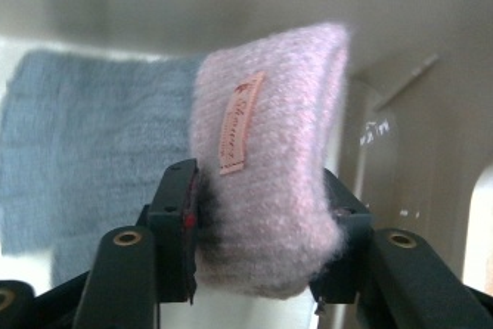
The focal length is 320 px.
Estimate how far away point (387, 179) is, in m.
0.14
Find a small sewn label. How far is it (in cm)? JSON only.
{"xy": [235, 123], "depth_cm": 9.1}
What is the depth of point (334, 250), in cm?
7.5
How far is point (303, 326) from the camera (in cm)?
13.7
